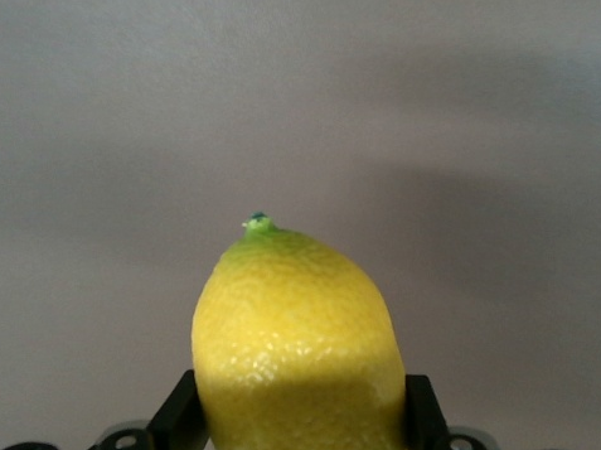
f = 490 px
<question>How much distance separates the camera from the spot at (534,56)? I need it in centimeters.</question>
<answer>27.9cm</answer>
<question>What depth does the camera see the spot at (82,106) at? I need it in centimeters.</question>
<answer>31.4cm</answer>
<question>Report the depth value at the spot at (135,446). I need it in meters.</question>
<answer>0.120m</answer>
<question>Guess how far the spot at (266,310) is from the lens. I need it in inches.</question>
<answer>5.5in</answer>
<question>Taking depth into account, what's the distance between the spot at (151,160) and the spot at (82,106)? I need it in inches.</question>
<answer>2.1in</answer>
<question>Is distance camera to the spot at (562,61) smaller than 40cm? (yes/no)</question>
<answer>Yes</answer>
